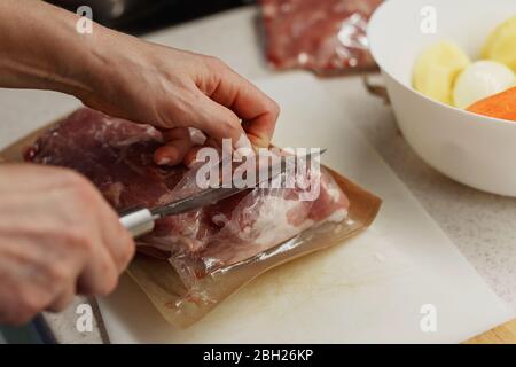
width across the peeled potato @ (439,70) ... 5.0 centimetres.
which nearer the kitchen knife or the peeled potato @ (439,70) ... The kitchen knife.
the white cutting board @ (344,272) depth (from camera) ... 81.8 centimetres.
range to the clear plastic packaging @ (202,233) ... 80.8 centimetres.
